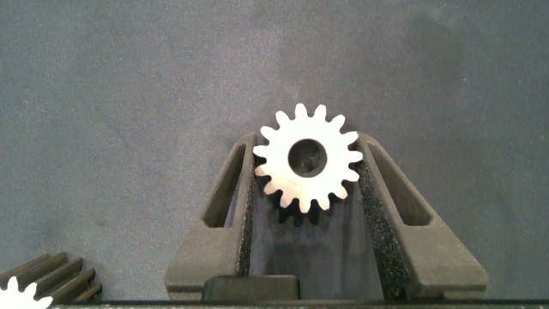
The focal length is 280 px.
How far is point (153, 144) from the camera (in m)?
0.134
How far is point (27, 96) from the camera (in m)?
0.134
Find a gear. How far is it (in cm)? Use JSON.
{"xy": [307, 154], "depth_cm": 12.4}
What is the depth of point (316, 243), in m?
0.134
